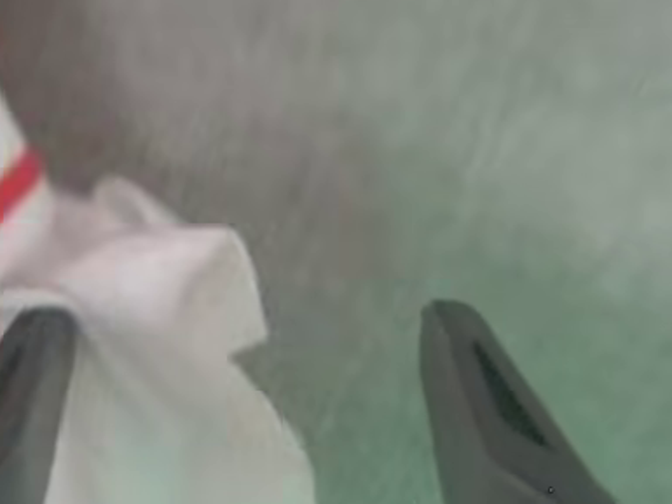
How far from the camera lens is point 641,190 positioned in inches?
5.02

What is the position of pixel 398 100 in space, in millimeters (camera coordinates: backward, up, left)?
(-126, 22, -9)

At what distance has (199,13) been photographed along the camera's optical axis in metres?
0.124

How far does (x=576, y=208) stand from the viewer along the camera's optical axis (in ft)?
0.418

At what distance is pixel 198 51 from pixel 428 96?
34 mm

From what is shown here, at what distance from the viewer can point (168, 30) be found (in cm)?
12.4

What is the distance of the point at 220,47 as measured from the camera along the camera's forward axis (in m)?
0.124

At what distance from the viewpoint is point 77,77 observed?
124 millimetres

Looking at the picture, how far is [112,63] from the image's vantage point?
0.407 ft

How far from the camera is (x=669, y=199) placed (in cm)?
12.8

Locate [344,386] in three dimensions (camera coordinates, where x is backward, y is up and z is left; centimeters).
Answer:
(-12.9, -1.9, -0.1)

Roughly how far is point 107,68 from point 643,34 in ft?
0.254

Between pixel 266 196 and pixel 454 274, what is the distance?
0.096ft

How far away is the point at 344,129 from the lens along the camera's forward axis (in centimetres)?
12.6

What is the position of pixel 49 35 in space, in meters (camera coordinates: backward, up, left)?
(-0.123, 0.033, 0.043)
